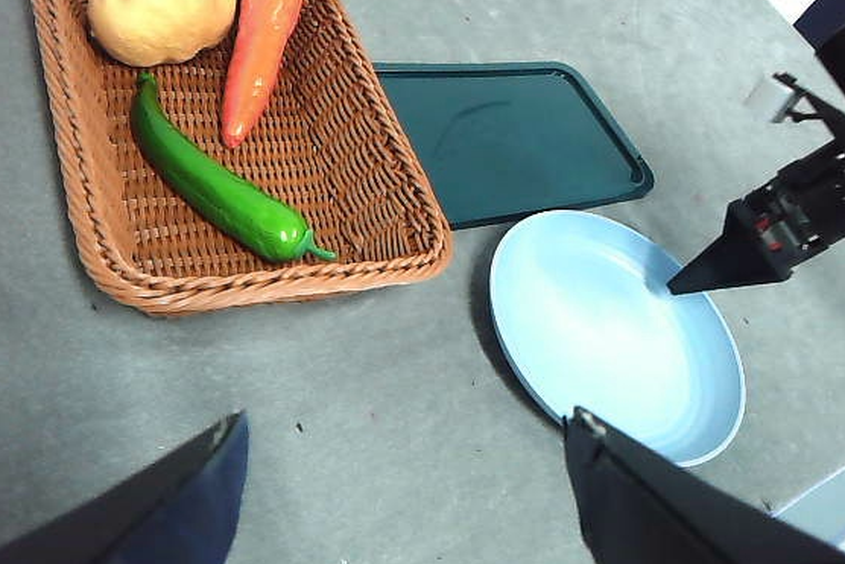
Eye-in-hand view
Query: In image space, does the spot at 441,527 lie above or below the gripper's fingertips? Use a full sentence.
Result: In the image, the spot at 441,527 is below the gripper's fingertips.
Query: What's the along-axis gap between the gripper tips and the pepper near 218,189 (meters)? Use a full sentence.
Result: For the fingertips to be even with the pepper near 218,189, the arm must advance 0.268m.
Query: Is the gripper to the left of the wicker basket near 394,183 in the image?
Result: no
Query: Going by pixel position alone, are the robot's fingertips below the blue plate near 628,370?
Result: Yes.
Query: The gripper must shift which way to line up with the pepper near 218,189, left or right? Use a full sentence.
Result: From the hand's current position, the pepper near 218,189 is to the left.
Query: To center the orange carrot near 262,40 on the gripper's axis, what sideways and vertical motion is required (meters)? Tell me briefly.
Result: You'd move 0.094m to the left and 0.067m up.
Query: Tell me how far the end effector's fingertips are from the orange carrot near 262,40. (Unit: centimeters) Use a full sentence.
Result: Distance from the claw tips to the orange carrot near 262,40 is estimated at 37.6cm.
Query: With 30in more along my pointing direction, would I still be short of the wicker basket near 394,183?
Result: no
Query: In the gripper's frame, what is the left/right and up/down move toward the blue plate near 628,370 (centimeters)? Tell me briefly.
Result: Move 14.9cm to the right and 14.5cm down.
